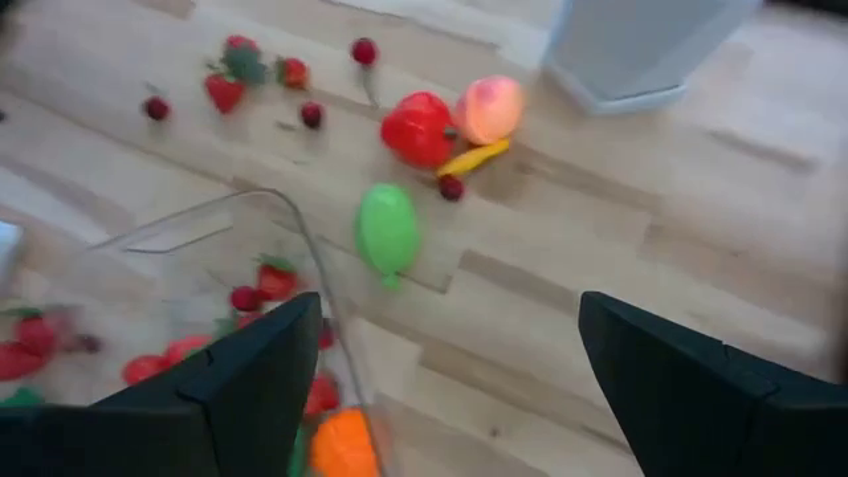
In the image, the sideways direction away from the round green pebbled plastic fruit located at (x=387, y=223) for the gripper is right.
The red fruit located at (x=225, y=90), compared to the round green pebbled plastic fruit located at (x=387, y=223), appears on the left side in the image.
The way the red fruit located at (x=225, y=90) must go, vertically in the frame, to land at the round green pebbled plastic fruit located at (x=387, y=223) is down.
